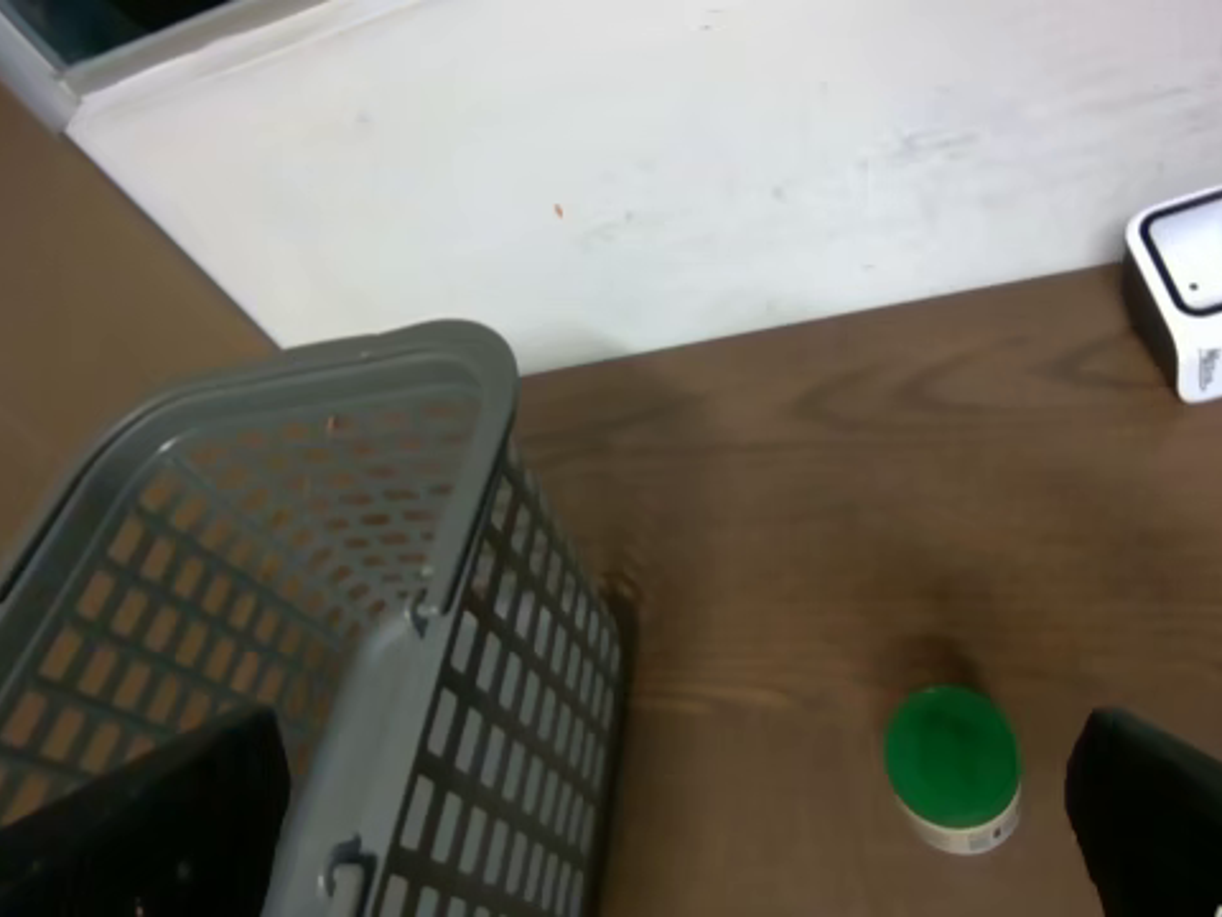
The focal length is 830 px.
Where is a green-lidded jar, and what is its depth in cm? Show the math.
Location: (950, 739)
Endpoints: (887, 770), (1019, 770)
Size in the image = 1019 − 887 = 132 px
True size ≈ 6.4 cm
Depth = focal length × true size ÷ size in the image = 830 × 6.4 ÷ 132 = 40.2 cm
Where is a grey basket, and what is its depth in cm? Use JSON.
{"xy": [294, 551], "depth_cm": 57.8}
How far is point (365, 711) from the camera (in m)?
0.626
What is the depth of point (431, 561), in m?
0.334
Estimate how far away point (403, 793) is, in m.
0.288
